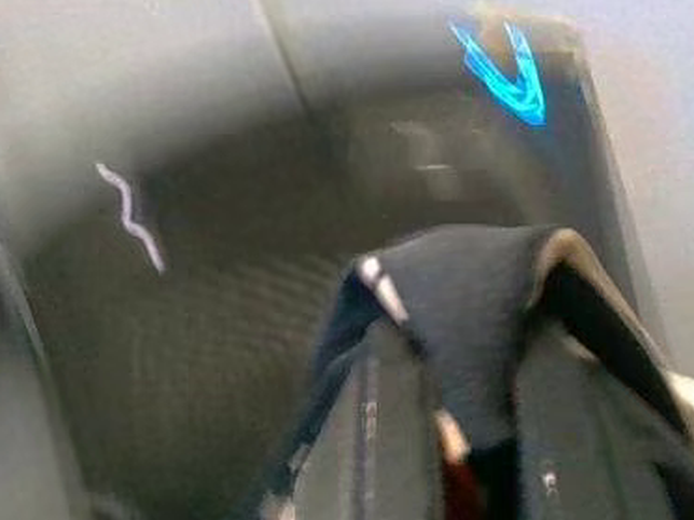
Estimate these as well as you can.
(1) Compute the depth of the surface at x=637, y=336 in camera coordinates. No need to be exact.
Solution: Around 101 millimeters
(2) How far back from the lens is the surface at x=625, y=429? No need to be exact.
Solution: Around 79 millimeters
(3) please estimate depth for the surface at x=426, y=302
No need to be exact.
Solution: Around 91 millimeters
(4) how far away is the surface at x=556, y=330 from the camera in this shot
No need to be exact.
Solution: Around 89 millimeters
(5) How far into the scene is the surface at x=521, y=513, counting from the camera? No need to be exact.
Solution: Around 75 millimeters
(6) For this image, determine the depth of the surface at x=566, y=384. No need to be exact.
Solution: Around 81 millimeters
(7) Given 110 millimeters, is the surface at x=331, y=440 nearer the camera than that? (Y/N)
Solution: Y
